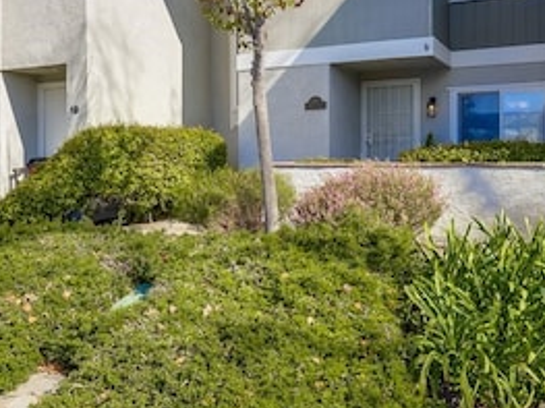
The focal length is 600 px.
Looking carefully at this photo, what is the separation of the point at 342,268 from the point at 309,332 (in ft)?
3.25

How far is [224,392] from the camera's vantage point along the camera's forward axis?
149 inches

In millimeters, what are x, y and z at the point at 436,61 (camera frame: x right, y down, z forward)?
(3036, -2722, 11431)

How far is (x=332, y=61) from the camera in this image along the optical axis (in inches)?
454

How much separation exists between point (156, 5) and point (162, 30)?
1.87 ft

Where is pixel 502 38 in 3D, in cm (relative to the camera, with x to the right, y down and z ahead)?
(429, -316, 1152)

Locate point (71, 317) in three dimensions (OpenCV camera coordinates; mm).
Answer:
(-1725, 958, 5063)

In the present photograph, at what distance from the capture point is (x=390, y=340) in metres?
4.36

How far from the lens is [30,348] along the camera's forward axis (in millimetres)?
4717

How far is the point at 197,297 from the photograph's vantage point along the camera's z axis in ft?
16.0

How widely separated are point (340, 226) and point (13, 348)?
125 inches

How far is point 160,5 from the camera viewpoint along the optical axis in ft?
43.8

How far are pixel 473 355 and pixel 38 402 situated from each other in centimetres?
293

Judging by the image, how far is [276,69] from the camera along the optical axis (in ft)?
39.0

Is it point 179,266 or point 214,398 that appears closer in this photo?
point 214,398

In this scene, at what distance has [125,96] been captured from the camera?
1243 cm

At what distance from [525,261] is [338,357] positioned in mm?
1770

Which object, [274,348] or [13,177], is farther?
[13,177]

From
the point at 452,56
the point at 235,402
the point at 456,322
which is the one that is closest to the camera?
the point at 235,402

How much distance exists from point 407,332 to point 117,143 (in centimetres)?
690

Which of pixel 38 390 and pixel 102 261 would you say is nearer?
pixel 38 390

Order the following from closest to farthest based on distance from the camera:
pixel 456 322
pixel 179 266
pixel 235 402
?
1. pixel 235 402
2. pixel 456 322
3. pixel 179 266

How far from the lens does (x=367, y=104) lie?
42.1 feet
